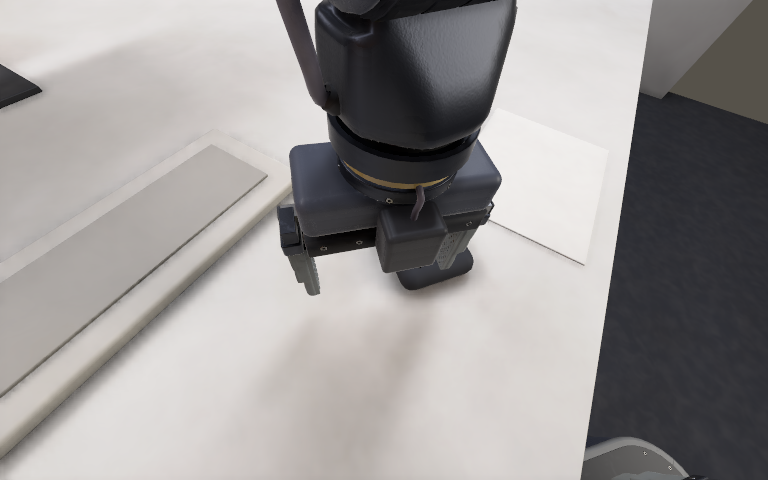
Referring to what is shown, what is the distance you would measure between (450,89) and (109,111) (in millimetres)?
582

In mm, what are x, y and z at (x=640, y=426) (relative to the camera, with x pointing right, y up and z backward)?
(824, -599, -933)

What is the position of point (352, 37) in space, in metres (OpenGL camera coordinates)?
(-0.009, 0.057, -0.082)

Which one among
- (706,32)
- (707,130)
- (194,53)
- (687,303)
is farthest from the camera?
(707,130)

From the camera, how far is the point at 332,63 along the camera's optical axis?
96mm

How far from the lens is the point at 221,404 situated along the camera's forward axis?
0.251m

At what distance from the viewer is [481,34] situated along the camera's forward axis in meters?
0.095

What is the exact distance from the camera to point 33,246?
297 millimetres

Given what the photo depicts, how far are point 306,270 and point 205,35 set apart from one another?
26.08 inches

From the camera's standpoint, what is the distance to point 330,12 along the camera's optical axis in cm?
9.2

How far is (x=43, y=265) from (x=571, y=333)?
53.9cm

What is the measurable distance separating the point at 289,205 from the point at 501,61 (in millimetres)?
134

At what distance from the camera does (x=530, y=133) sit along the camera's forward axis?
1.629 feet

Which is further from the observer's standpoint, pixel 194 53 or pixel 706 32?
pixel 706 32

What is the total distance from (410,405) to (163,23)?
2.778ft

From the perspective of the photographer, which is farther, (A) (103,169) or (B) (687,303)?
(B) (687,303)

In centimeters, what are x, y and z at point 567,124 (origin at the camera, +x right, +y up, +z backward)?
(33.2, 20.9, -52.6)

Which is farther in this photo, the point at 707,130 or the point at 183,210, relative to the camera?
the point at 707,130

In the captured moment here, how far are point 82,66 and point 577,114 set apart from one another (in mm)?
888

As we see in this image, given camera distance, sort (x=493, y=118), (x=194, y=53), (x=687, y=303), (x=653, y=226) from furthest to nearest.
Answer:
(x=653, y=226) → (x=687, y=303) → (x=194, y=53) → (x=493, y=118)

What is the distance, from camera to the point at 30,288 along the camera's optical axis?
10.63 inches

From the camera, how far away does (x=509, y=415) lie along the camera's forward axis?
0.265m

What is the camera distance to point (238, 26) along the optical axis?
62.7 cm
